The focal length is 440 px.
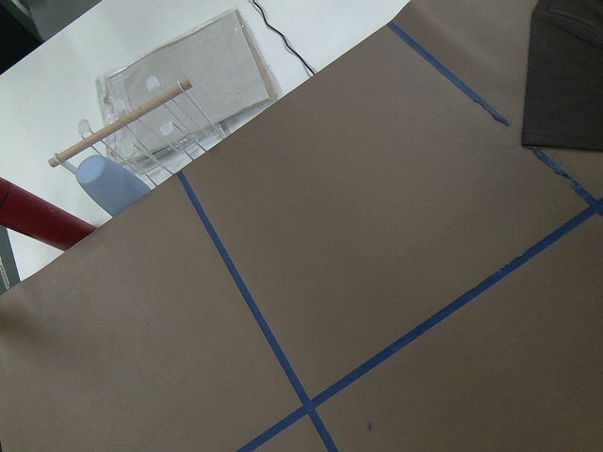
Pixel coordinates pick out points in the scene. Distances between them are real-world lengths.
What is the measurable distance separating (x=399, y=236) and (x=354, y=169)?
0.381 feet

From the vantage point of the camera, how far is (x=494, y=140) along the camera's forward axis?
562 mm

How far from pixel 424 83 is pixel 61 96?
0.798 m

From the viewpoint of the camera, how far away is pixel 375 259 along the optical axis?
55.0 centimetres

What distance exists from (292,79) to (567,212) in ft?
1.722

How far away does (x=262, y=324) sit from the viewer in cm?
56.0

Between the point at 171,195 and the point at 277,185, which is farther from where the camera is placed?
the point at 171,195

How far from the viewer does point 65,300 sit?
65.7 cm

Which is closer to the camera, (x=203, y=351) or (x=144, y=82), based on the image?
(x=203, y=351)

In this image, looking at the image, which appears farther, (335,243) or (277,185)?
(277,185)

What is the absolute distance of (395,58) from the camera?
65.0cm

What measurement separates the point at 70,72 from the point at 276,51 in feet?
1.636

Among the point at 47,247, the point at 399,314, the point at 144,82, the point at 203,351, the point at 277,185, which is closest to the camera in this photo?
the point at 399,314

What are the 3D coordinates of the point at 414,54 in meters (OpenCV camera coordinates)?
(0.165, -0.257, 0.644)

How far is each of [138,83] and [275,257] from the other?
572mm

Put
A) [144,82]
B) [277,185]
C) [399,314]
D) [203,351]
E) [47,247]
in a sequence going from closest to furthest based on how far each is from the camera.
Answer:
[399,314]
[203,351]
[277,185]
[47,247]
[144,82]

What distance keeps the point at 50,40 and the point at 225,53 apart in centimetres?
49.9

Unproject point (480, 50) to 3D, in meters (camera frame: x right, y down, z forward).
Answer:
(0.251, -0.251, 0.616)

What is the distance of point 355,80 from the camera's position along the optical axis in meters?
0.656

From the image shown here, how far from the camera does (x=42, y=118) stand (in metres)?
0.967

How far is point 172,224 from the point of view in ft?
2.141

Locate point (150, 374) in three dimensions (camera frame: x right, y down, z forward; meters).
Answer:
(-0.200, 0.192, 0.578)

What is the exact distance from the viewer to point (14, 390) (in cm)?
62.5
